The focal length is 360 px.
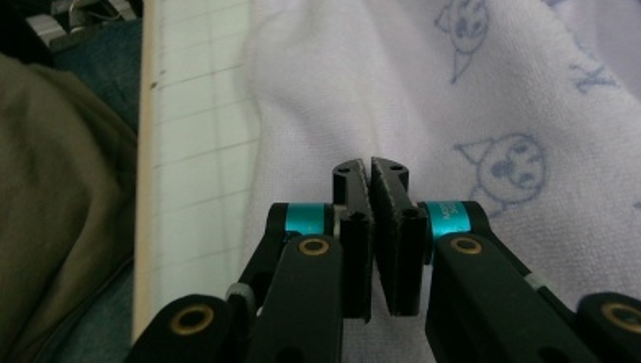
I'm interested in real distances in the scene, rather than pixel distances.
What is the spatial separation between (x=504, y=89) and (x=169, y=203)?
0.12 metres

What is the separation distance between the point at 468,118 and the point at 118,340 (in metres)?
0.21

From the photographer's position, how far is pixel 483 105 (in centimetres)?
12.4

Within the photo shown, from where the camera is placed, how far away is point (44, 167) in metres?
0.21

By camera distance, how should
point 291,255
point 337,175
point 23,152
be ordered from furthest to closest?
1. point 23,152
2. point 337,175
3. point 291,255

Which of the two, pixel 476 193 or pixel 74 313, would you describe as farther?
pixel 74 313

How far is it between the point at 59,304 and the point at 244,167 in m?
0.16

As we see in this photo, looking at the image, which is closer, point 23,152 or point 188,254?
point 188,254

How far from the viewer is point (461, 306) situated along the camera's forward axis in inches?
2.38

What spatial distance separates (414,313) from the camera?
3.23 inches

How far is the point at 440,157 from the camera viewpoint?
11.0 centimetres

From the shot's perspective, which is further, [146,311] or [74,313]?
[74,313]

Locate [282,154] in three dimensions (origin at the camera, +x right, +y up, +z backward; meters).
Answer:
(-0.011, 0.008, -0.107)

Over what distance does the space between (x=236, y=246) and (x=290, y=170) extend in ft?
0.10

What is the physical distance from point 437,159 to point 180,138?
0.09 metres

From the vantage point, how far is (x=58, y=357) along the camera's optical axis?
19.9 cm

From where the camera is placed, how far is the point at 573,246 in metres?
0.09

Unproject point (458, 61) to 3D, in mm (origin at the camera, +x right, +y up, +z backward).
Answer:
(53, 46, -133)

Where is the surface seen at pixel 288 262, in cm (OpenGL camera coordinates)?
(-0.6, -1.5, -6.6)

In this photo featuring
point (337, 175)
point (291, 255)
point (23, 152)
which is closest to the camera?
point (291, 255)

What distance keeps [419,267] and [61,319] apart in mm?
219

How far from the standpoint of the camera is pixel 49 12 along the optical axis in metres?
1.03

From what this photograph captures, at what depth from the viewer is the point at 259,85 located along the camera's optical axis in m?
0.14
